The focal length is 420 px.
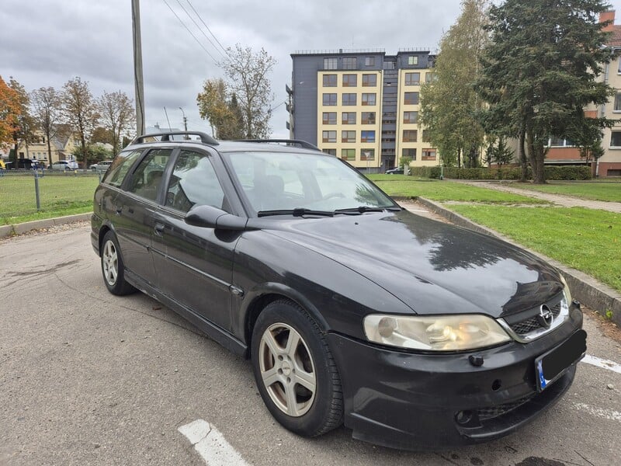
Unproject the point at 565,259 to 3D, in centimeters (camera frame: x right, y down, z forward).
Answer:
(317, 32, 516)

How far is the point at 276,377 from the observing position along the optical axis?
2.35 meters

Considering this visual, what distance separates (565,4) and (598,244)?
2298cm

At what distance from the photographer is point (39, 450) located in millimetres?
2170

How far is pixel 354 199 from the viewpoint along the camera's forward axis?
337 centimetres

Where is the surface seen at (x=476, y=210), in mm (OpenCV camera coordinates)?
(4325, -598, 10844)

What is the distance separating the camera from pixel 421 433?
1801 millimetres

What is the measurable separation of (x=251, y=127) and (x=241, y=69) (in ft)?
14.1

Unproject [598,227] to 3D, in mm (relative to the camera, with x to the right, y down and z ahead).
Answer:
(5386, -94, 7781)

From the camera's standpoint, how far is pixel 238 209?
2.80m

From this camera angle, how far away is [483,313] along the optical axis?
187 cm

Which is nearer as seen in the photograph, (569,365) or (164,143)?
(569,365)

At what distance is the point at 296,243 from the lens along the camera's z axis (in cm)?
237

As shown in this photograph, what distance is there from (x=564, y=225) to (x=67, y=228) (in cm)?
1069

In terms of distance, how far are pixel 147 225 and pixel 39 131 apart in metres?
71.0

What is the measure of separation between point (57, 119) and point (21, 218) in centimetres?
5641

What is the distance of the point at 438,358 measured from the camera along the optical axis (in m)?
1.78

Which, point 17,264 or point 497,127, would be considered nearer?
point 17,264

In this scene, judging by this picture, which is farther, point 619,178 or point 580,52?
point 619,178

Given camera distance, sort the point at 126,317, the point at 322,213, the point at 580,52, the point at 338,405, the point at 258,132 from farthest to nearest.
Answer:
the point at 258,132 > the point at 580,52 > the point at 126,317 > the point at 322,213 > the point at 338,405

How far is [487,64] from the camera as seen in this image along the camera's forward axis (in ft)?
86.0

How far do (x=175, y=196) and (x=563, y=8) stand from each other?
26.7 metres

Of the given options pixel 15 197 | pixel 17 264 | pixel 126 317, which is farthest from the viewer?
pixel 15 197
